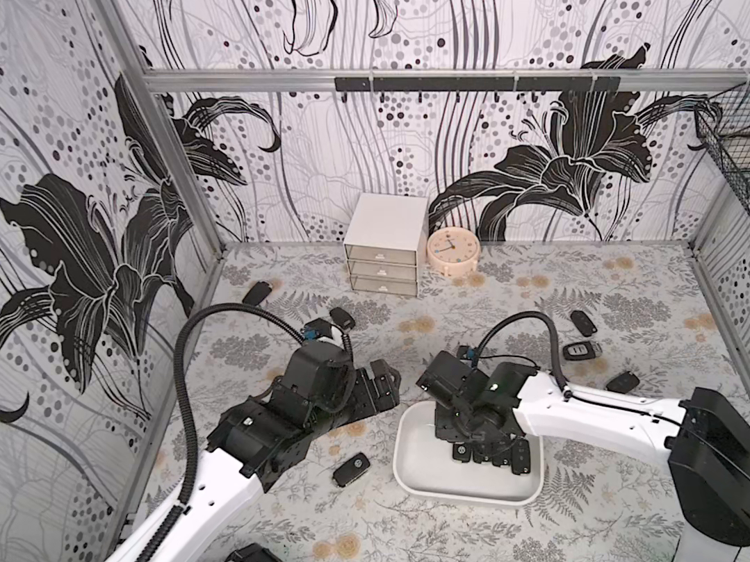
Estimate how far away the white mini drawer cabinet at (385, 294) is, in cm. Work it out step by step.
True size: about 15.5 cm
Opposite edges: (352, 291), (418, 297)
Size in the image = sqrt((418 - 352)^2 + (297 - 291)^2) = 66 px
Focal length: about 510 px
Distance from the camera = focal length * true size / size in the image = 510 * 15.5 / 66 = 119.8 cm
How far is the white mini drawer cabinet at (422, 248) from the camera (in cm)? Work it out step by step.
True size: about 22.1 cm
Opposite edges: (418, 297), (427, 198)
Size in the image = sqrt((427 - 418)^2 + (297 - 198)^2) = 99 px
Distance from the camera = focal length * true size / size in the image = 510 * 22.1 / 99 = 113.8 cm
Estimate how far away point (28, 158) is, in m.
0.689
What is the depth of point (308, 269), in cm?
119.1
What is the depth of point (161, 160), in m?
1.036
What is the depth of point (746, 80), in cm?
92.9
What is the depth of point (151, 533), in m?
0.441
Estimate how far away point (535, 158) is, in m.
1.097
